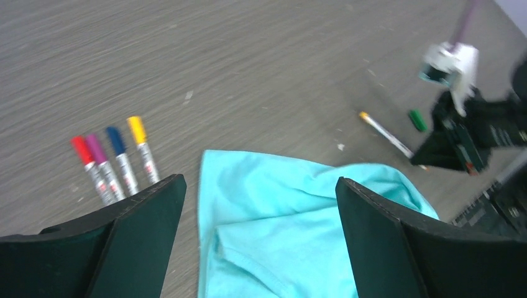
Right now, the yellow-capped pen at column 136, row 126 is twenty-seven centimetres from the gripper tips.
